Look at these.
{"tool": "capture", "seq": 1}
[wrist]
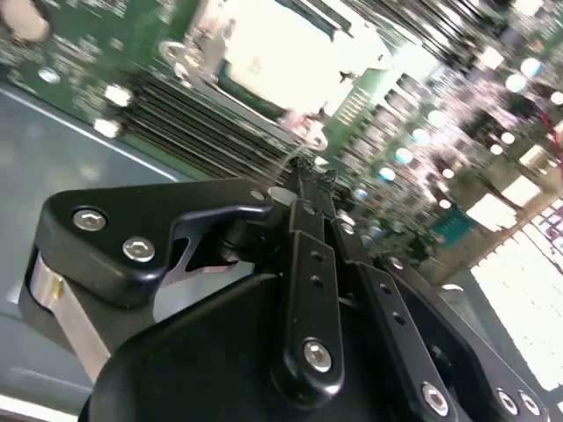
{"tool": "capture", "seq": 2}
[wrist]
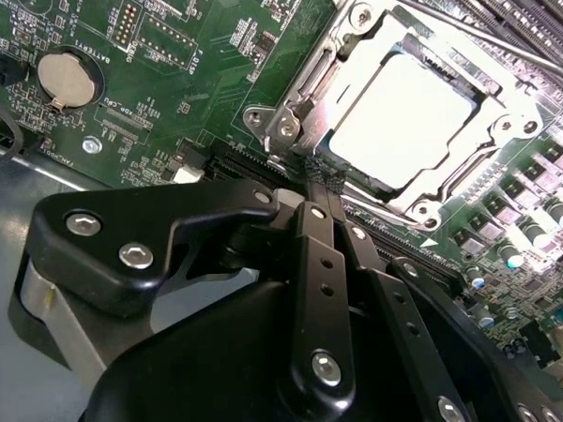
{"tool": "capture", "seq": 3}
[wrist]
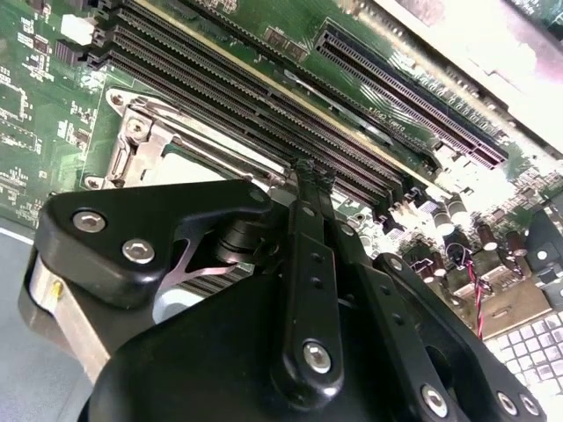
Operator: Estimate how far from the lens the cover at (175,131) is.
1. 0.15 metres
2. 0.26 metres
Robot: 1. 0.15 metres
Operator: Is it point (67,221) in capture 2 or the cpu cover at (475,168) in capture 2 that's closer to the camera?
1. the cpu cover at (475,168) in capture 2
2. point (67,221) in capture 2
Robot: 2. point (67,221) in capture 2
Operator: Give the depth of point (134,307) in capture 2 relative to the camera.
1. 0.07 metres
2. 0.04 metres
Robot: 1. 0.07 metres
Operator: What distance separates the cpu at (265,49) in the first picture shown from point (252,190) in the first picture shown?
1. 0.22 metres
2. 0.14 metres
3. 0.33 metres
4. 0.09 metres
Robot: 4. 0.09 metres
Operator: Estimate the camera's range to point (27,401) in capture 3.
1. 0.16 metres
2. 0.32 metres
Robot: 1. 0.16 metres
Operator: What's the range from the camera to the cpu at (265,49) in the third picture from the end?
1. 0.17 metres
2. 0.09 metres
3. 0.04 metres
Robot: 1. 0.17 metres
